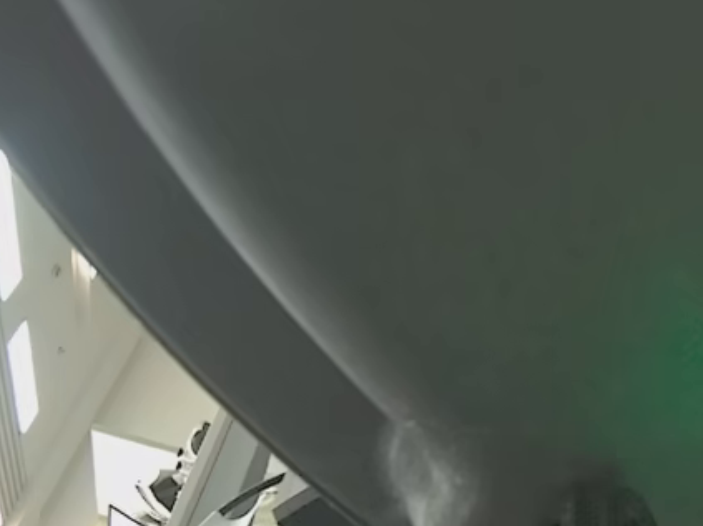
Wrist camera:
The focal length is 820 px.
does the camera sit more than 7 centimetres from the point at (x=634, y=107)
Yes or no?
yes
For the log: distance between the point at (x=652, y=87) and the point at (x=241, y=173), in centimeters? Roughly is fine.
roughly 5 centimetres
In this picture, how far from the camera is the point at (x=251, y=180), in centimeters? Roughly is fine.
roughly 11 centimetres
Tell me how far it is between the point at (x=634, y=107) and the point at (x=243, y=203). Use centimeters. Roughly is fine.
roughly 5 centimetres
